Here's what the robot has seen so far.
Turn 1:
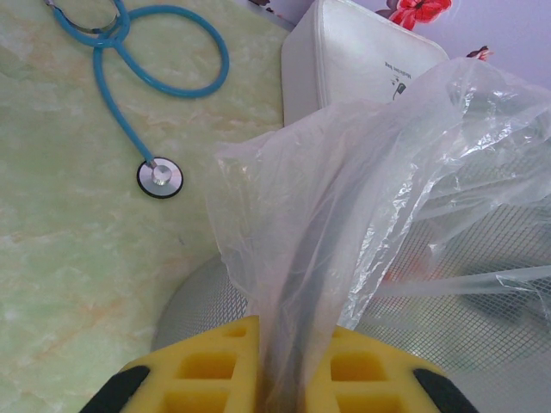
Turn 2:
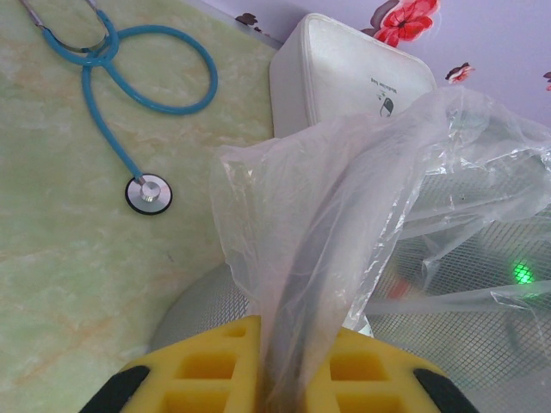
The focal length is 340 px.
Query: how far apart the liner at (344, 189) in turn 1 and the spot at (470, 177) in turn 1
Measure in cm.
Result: I'd say 13.0 centimetres.
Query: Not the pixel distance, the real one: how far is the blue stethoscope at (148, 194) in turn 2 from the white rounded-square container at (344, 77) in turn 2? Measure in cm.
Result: Estimated: 27.7 centimetres.
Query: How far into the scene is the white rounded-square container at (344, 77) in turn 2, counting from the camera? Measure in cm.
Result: About 42.7 centimetres.
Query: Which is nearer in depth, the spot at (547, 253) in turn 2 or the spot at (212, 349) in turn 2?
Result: The spot at (212, 349) in turn 2 is the nearer one.
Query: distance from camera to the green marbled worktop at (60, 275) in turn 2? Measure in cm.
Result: The camera is 29.0 centimetres from the green marbled worktop at (60, 275) in turn 2.
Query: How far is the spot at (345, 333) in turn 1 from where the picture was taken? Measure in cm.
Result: Estimated at 8.1 centimetres.
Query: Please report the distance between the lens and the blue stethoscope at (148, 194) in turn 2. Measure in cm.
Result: The camera is 33.8 centimetres from the blue stethoscope at (148, 194) in turn 2.
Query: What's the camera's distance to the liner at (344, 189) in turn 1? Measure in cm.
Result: Roughly 8.6 centimetres.
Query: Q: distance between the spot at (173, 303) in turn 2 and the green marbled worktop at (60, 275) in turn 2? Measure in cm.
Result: 10.1 centimetres
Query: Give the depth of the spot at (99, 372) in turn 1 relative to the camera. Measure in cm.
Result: Somewhere near 28.2 centimetres.
